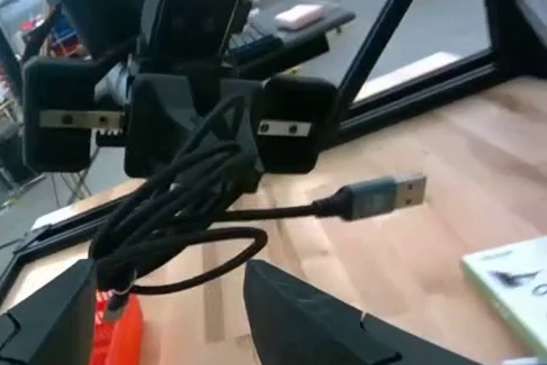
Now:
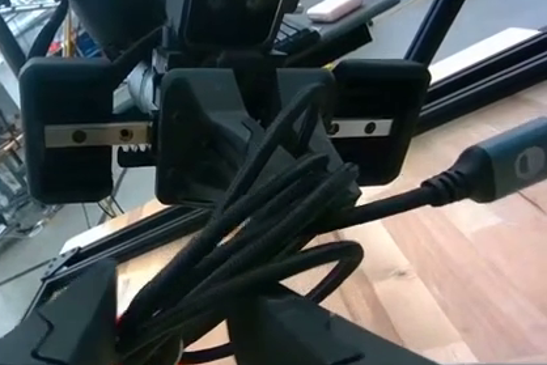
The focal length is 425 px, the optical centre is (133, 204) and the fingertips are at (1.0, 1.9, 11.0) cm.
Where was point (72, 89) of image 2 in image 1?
[64, 83]
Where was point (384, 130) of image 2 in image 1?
[304, 131]
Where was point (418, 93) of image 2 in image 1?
[332, 107]
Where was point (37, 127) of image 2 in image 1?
[34, 111]
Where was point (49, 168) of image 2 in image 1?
[41, 142]
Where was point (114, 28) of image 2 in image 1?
[98, 32]
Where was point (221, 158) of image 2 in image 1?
[175, 144]
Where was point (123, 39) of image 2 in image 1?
[105, 41]
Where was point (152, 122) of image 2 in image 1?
[124, 112]
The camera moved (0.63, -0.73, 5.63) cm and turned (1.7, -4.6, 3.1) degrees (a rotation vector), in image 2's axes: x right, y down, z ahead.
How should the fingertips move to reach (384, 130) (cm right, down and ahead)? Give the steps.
Same point in image 1: (304, 131)
Lens distortion: small
Without the rotation = (304, 131) rotated by (-1.7, 4.6, -3.1) degrees = (340, 131)
Shift in x = 340 - 384 = -44 px
Pixels from centre = 340 - 133 = 207 px
Depth = (focal length * move right - pixels from centre * move ahead) / shift = (425 * 0.63 - 207 * 5.63) / (-44) = (267.75 - 1165.41) / (-44) = -897.66 / (-44) = 20.4 cm
Right of the camera = (x - centre x) * depth / focal length = (384 - 133) * 20.4 / 425 = 12.0 cm
Down from the camera = (y - centre y) * depth / focal length = (130 - 204) * 20.4 / 425 = -3.6 cm
From the fingertips = (right, down, depth) - fingertips = (12.0, -3.6, 20.4) - (1.0, 1.9, 11.0) = (11.0, -5.5, 9.4) cm
If I closed now, would that point be between the fingertips? no
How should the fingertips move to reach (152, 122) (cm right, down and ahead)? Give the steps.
Same point in image 1: (124, 112)
Lens distortion: small
Without the rotation = (124, 112) rotated by (-1.7, 4.6, -3.1) degrees = (153, 125)
Shift in y = 125 - 122 = 3 px, too small to triangulate
Depth by eye: about 18.3 cm
Right of the camera = (x - centre x) * depth / focal length = (152 - 133) * 18.3 / 425 = 0.8 cm
Down from the camera = (y - centre y) * depth / focal length = (122 - 204) * 18.3 / 425 = -3.5 cm
From the fingertips = (right, down, depth) - fingertips = (0.8, -3.5, 18.3) - (1.0, 1.9, 11.0) = (-0.2, -5.4, 7.3) cm
If I closed now, would that point be between the fingertips? no
